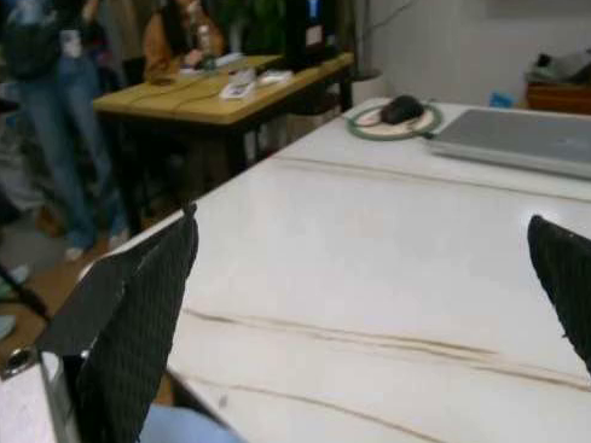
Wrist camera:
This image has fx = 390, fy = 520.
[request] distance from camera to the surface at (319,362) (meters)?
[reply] 0.4
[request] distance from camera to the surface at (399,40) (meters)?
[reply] 2.7
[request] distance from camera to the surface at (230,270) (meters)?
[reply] 0.5
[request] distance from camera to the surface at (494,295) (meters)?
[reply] 0.4
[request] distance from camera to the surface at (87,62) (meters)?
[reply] 2.1
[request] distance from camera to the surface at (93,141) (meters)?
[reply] 2.2
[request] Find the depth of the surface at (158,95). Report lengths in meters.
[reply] 1.7
